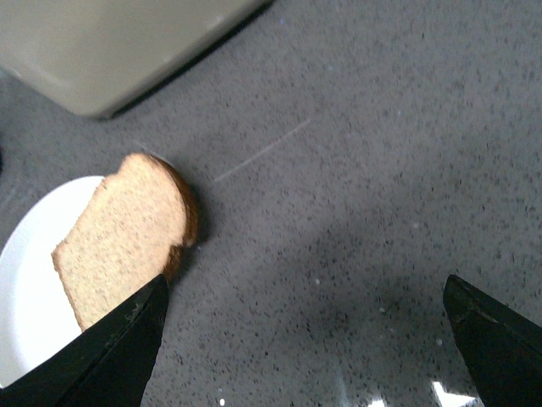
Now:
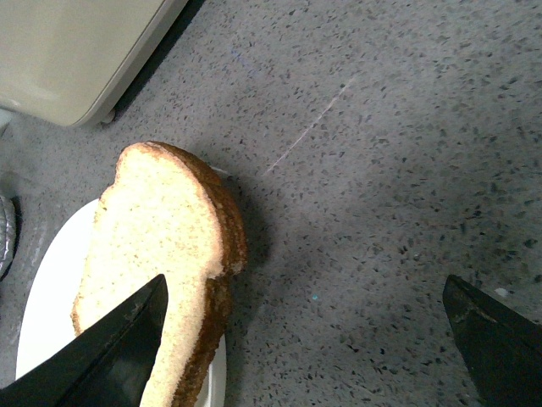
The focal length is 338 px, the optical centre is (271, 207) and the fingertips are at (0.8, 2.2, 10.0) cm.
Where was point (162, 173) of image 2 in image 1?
[154, 177]
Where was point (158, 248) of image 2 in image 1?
[141, 221]
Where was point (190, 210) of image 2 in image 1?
[168, 204]
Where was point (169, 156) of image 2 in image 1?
[162, 169]
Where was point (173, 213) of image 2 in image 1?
[156, 203]
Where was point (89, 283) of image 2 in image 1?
[76, 234]
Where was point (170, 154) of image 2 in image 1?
[163, 168]
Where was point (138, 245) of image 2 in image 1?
[125, 216]
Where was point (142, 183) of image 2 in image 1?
[138, 179]
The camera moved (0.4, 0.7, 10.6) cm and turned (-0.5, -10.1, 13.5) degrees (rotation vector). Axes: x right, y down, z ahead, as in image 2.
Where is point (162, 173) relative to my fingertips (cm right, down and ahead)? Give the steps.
In image 1: (154, 177)
Lens distortion: small
With the camera's turn undone = (154, 177) rotated by (0.5, 10.1, -13.5) degrees = (213, 196)
Disparity in x = 213 - 162 = 51 px
Pixels from centre = 213 - 271 = -58 px
Depth = (focal length · move right - pixels from centre · move ahead) / disparity = (338 · 0.4 - (-58) · 10.6) / 51 = (135.2 - (-614.8)) / 51 = 750 / 51 = 14.7 cm
Right of the camera = (x - centre x) · depth / focal length = (162 - 271) · 14.7 / 338 = -4.7 cm
Down from the camera = (y - centre y) · depth / focal length = (173 - 207) · 14.7 / 338 = -1.5 cm
From the fingertips = (right, down, depth) - fingertips = (-4.7, -1.5, 14.7) - (0.8, 2.2, 10.0) = (-5.5, -3.7, 4.7) cm
If I closed now, would that point be between the fingertips? no
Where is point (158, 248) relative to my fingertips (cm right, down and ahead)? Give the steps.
In image 1: (141, 221)
Lens distortion: small
With the camera's turn undone = (141, 221) rotated by (0.5, 10.1, -13.5) degrees = (211, 239)
Disparity in x = 211 - 158 = 53 px
Pixels from centre = 211 - 271 = -60 px
Depth = (focal length · move right - pixels from centre · move ahead) / disparity = (338 · 0.4 - (-60) · 10.6) / 53 = (135.2 - (-636)) / 53 = 771.2 / 53 = 14.6 cm
Right of the camera = (x - centre x) · depth / focal length = (158 - 271) · 14.6 / 338 = -4.9 cm
Down from the camera = (y - centre y) · depth / focal length = (248 - 207) · 14.6 / 338 = 1.8 cm
From the fingertips = (right, down, depth) - fingertips = (-4.9, 1.8, 14.6) - (0.8, 2.2, 10.0) = (-5.7, -0.4, 4.6) cm
If I closed now, would that point be between the fingertips? no
